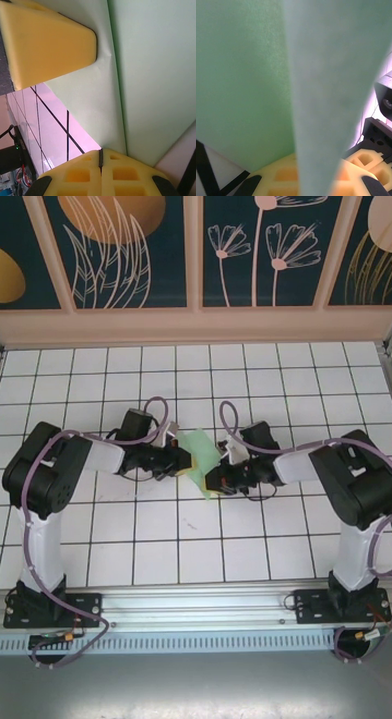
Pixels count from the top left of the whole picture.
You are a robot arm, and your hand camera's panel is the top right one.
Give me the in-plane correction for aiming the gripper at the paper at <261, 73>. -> left 2.0 cm, then up 5.3 cm
